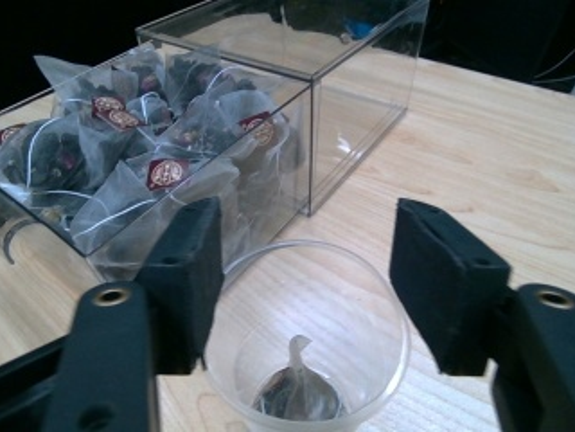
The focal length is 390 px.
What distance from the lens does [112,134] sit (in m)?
0.203

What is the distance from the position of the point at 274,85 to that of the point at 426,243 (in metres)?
0.176

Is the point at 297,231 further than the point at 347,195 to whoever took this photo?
No

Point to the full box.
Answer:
(119, 162)

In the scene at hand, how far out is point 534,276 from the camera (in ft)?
0.835

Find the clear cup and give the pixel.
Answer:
[304, 333]

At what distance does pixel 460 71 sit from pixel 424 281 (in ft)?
1.492

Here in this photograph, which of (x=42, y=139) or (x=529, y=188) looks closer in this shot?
(x=42, y=139)

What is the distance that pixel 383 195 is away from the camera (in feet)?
1.023

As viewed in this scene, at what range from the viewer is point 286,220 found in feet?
0.917

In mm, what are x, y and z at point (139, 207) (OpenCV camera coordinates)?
(-66, -4, 171)

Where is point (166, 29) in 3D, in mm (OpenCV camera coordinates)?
(-94, -143, 297)

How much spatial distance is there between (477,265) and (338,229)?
0.213 meters

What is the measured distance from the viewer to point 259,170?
225mm

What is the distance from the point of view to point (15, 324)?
234 millimetres

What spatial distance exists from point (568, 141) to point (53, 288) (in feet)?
1.443

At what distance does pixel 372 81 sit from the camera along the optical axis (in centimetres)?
29.1

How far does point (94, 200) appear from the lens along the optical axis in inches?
7.13

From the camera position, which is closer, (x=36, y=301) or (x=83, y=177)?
(x=83, y=177)
